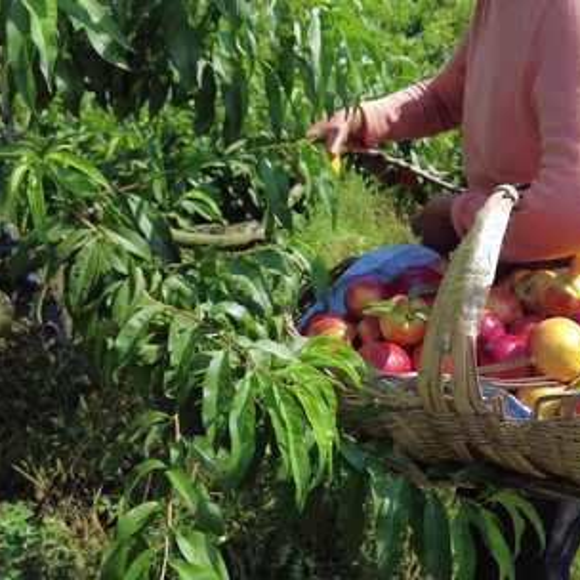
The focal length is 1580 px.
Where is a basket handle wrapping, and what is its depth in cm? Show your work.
Pixel: (464, 308)
Endpoints: (437, 411), (497, 187)
Span in pixels = √((497 - 437)² + (411 - 187)²) = 232 px
Physical span ≈ 25.2 cm
Distance from the camera = focal length × physical span / span in pixels = 1580 × 25.2 / 232 = 171.6 cm
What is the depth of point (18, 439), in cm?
290.2
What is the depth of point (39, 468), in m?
2.817
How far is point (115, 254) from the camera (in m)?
1.875
